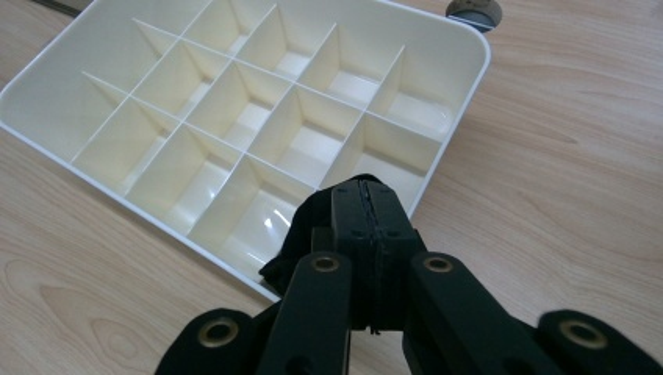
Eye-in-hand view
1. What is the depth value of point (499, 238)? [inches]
Its depth is about 9.1 in.
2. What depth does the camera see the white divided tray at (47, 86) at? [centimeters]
The depth is 25.9 cm.
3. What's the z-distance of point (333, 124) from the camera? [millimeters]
Point (333, 124) sits about 262 mm away.
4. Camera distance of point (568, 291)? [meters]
It's roughly 0.213 m from the lens.
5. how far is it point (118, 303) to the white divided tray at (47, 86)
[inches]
Around 6.9 in.
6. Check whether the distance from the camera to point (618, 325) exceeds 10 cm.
Yes.
